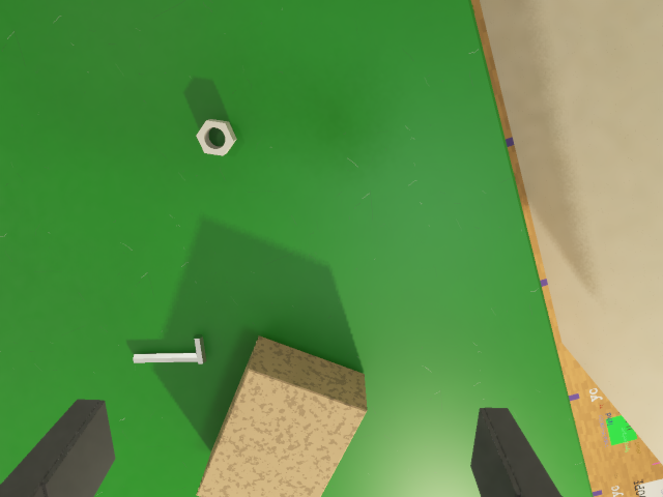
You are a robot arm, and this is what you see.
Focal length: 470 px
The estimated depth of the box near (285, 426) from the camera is 31.3cm.
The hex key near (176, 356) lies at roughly 33.9cm from the camera.
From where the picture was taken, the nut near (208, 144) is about 28.4cm away.
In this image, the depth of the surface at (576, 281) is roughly 101.2cm.
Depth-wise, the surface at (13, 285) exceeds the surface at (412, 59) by 5.5cm.
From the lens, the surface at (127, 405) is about 36.1cm away.
